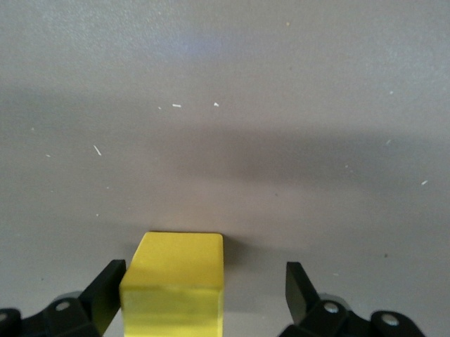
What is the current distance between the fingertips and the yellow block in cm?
3.7 centimetres
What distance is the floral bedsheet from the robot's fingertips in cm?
not visible
